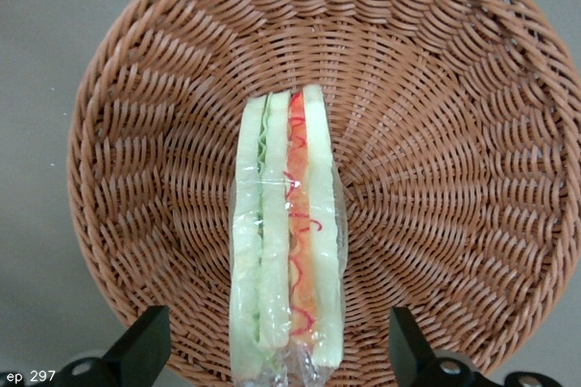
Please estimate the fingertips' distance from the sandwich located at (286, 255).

0.025 metres

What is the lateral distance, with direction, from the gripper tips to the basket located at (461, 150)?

0.109 metres to the right

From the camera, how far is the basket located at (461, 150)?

0.236 metres

